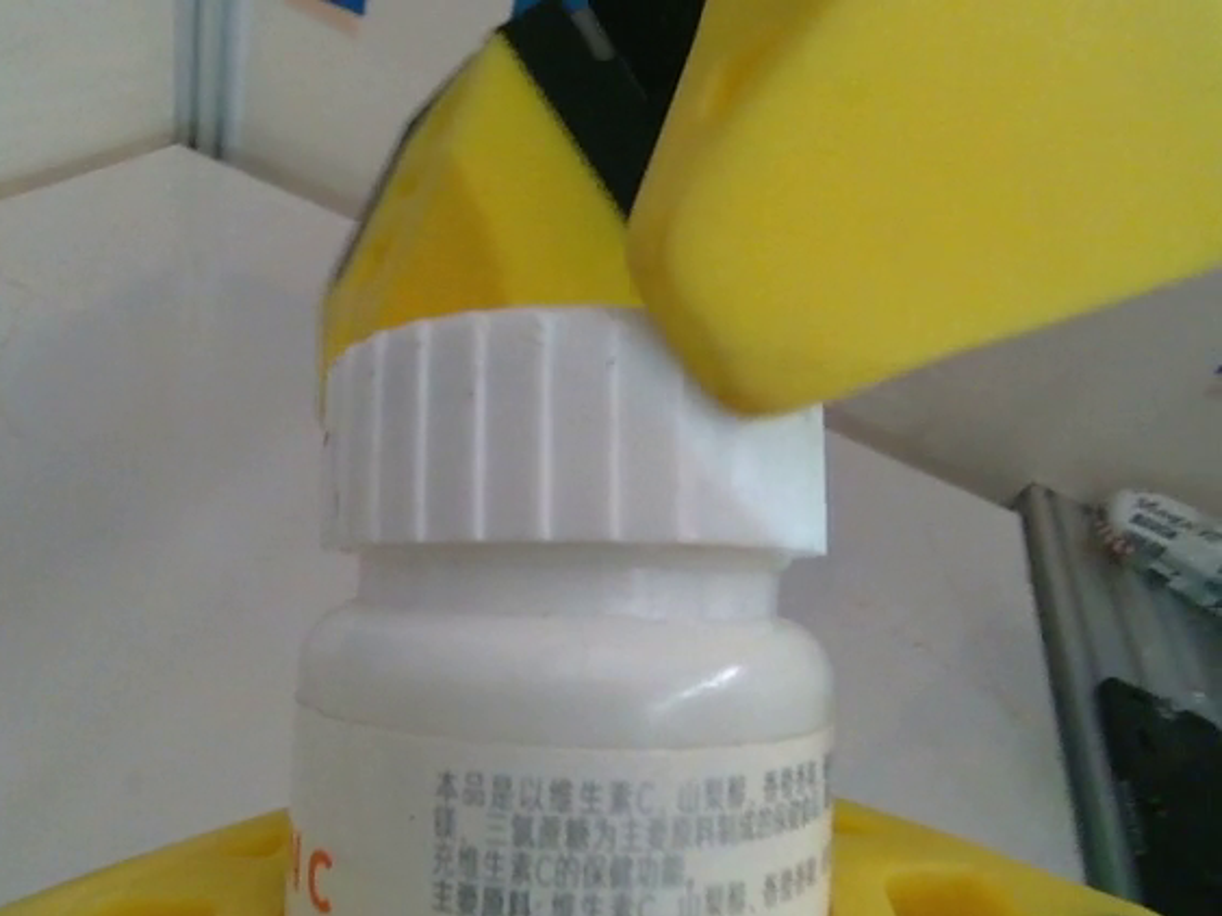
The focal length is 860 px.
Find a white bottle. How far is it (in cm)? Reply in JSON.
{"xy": [563, 797], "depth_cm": 5.1}
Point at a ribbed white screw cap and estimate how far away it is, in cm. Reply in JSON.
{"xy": [535, 424], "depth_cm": 5.4}
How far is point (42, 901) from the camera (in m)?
0.065
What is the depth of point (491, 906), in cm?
5.2
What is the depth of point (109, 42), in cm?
60.0
